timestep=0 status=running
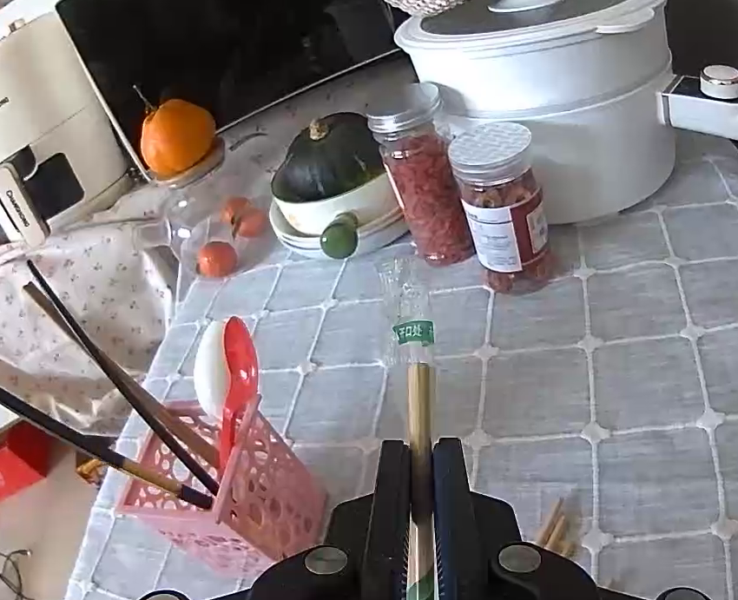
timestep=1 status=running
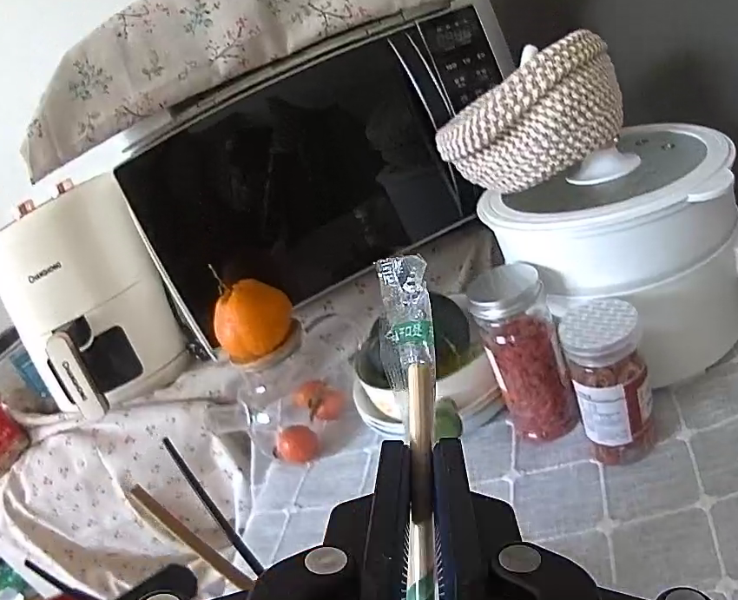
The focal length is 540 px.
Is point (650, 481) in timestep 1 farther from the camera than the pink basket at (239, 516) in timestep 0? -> yes
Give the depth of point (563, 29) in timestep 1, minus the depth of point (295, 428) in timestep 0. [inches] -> 11.3
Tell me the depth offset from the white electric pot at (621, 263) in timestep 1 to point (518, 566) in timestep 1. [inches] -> -11.0
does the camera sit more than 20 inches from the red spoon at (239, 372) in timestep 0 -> no
